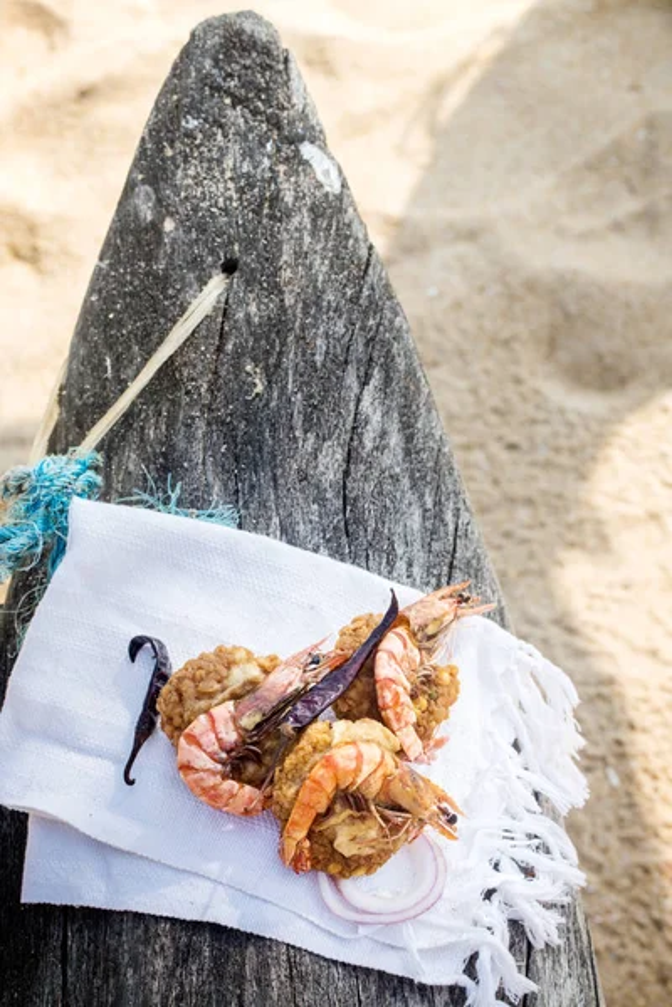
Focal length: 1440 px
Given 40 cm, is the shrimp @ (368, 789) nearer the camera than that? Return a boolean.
false

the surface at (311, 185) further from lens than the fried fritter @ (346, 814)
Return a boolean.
true

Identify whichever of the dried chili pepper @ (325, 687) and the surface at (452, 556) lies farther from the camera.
surface at (452, 556)

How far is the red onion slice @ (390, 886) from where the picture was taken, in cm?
67.6

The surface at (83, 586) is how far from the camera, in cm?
72.1

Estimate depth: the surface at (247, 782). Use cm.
66.7

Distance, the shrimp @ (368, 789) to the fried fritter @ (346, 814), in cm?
1.5

